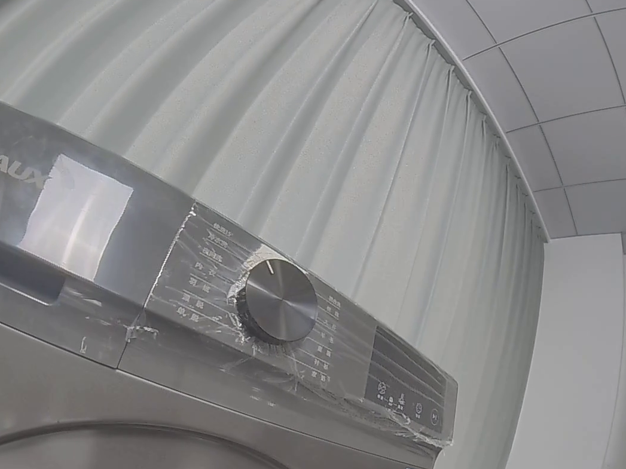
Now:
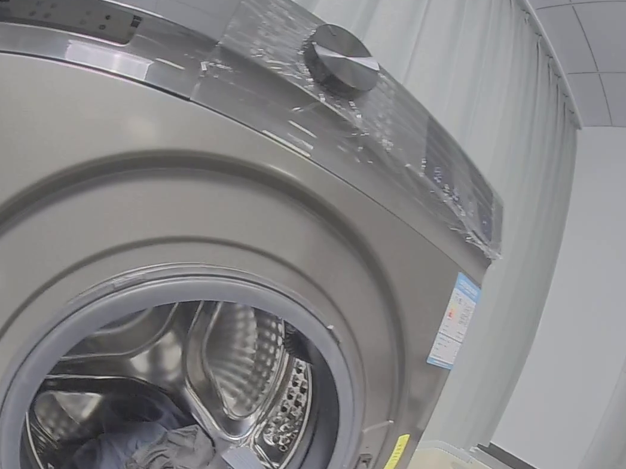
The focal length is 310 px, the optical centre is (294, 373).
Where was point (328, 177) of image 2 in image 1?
[260, 426]
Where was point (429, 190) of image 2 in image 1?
[370, 411]
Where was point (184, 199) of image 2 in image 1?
[116, 458]
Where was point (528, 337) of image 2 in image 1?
[504, 451]
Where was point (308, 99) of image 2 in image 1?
[238, 355]
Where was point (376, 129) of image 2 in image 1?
[313, 368]
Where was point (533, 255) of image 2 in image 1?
[505, 372]
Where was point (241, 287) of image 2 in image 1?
out of view
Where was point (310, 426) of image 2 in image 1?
out of view
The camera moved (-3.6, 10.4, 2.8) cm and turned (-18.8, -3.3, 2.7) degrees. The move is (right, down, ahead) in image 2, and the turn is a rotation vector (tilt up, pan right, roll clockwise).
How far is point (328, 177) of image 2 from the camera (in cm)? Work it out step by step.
Match in image 1: (260, 426)
Lens distortion: too large to triangulate
Estimated depth ≈ 19.7 cm
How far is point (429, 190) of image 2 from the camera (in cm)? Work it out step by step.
Match in image 1: (370, 411)
Lens distortion: too large to triangulate
Estimated depth ≈ 23.8 cm
